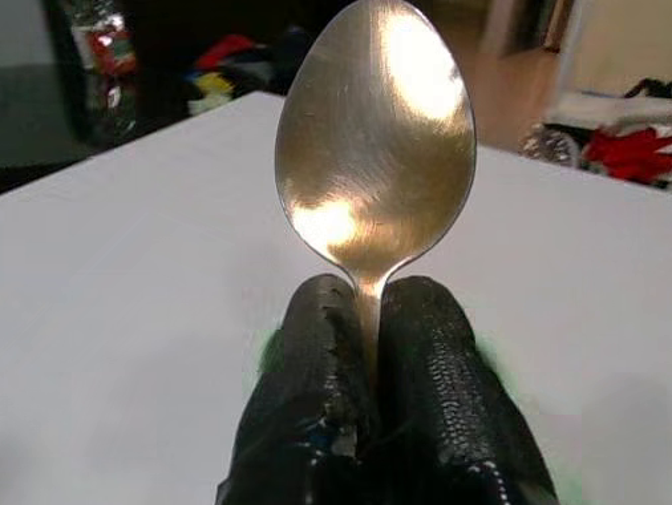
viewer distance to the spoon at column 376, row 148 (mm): 111
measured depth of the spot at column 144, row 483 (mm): 222
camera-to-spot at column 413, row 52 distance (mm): 112
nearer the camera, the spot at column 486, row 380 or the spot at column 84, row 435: spot at column 486, row 380
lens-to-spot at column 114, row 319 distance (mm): 304
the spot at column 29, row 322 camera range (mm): 299
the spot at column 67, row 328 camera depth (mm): 296
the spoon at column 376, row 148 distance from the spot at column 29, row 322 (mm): 268
